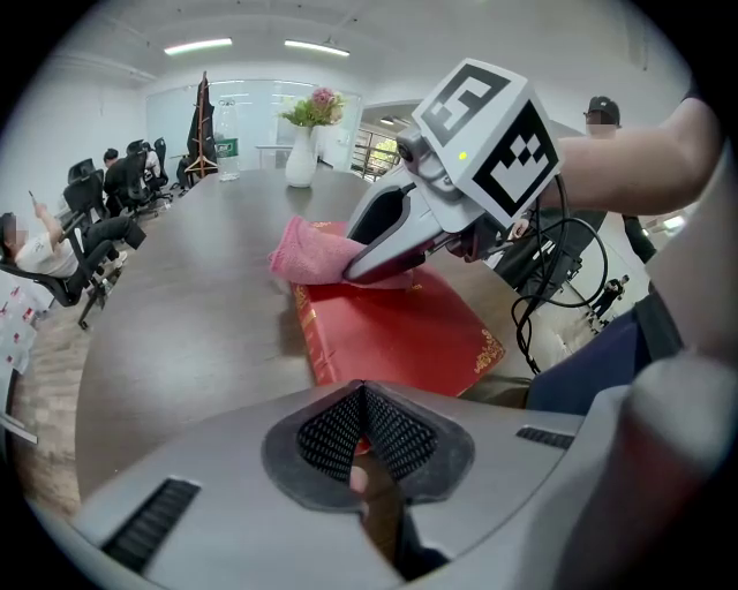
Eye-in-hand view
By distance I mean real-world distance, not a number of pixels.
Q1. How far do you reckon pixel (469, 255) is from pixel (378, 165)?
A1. Looks like 5535 millimetres.

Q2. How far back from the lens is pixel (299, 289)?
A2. The camera is 167 millimetres from pixel (299, 289).

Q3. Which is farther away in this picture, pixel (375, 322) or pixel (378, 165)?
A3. Pixel (378, 165) is further away.

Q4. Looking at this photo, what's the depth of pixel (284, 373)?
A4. The depth is 141 millimetres.

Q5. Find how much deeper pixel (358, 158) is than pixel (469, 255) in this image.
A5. About 4133 millimetres further away.

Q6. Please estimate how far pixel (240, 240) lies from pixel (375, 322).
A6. Best guess: 280 millimetres.

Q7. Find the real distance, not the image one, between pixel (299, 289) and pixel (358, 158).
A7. Estimated: 5700 millimetres.

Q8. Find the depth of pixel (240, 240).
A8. About 260 millimetres from the camera.

